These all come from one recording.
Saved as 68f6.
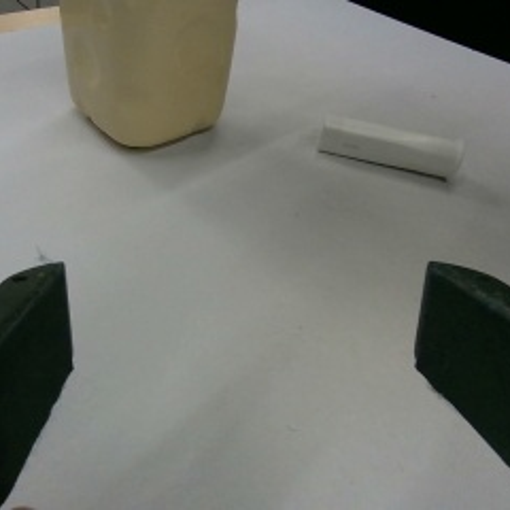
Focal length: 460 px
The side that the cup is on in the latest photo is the left.
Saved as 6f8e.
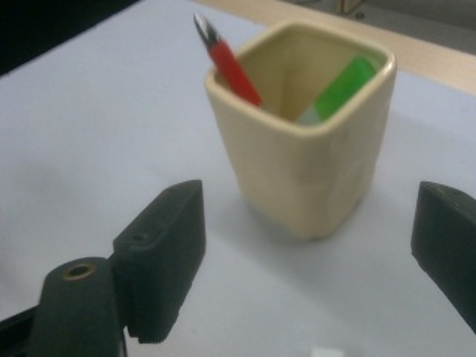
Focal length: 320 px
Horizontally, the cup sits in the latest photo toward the right.
